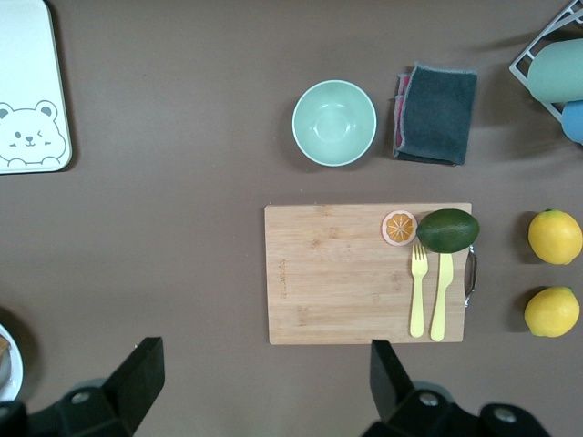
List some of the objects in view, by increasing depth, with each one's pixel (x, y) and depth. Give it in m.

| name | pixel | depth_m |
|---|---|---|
| green avocado | [449, 230] | 0.503 |
| yellow lemon | [555, 237] | 0.526 |
| folded dark cloth | [433, 114] | 0.531 |
| yellow lemon | [553, 311] | 0.540 |
| mint green bowl | [334, 122] | 0.541 |
| orange slice | [399, 228] | 0.559 |
| yellow fork | [419, 257] | 0.563 |
| white bear tray | [35, 133] | 0.563 |
| yellow knife | [445, 273] | 0.570 |
| wooden cutting board | [332, 278] | 0.581 |

